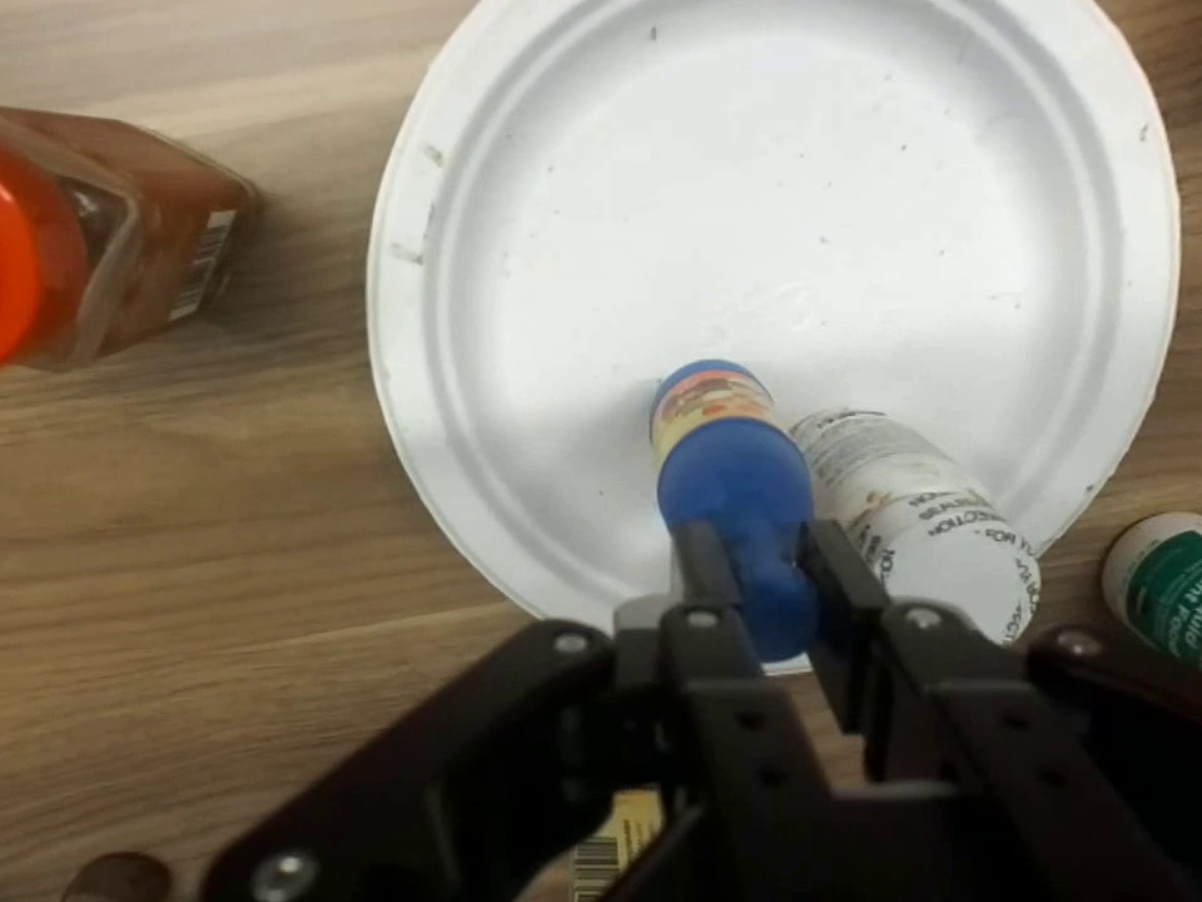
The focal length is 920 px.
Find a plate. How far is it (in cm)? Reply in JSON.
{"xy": [791, 188], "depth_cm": 25.5}
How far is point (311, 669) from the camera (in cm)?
29.8
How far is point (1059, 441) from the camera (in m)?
0.265
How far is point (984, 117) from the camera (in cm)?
24.9
